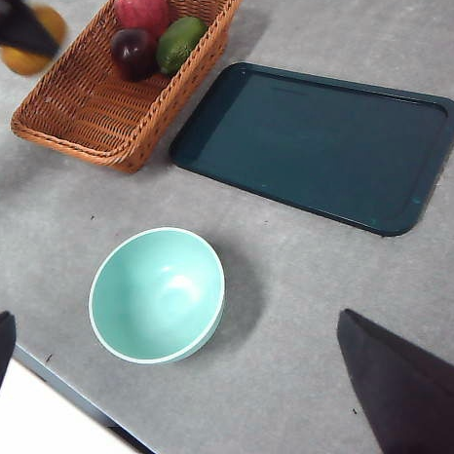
1. Down or up: in the picture, where is the bowl at (157, 294) compared with the plate at (315, 147)?
down
2. To head to the bowl at (157, 294), should the wicker basket at (101, 114) move down or up in the image?
down
3. For a robot that picked up the bowl at (157, 294), which way would it carry it to reach the plate at (315, 147), left or right in the frame?
right
